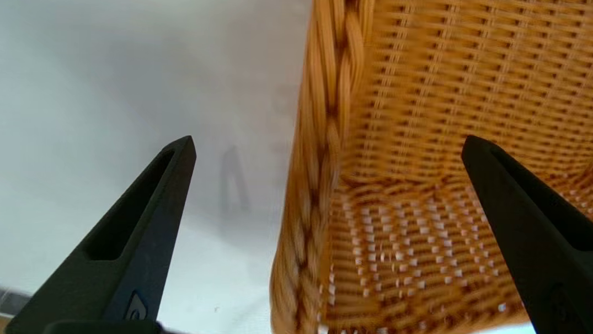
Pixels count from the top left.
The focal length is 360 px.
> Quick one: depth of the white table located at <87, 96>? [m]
About 0.144 m
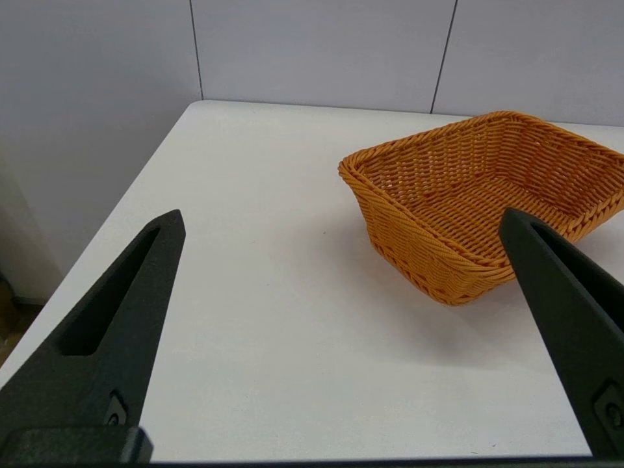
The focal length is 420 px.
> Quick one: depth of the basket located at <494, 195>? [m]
About 0.517 m
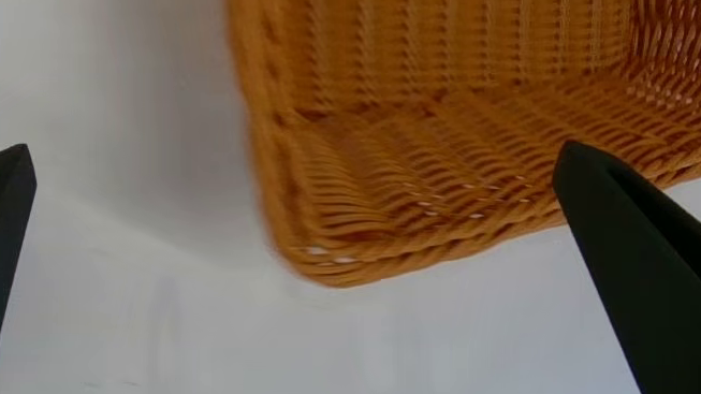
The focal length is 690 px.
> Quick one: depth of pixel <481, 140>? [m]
About 0.306 m
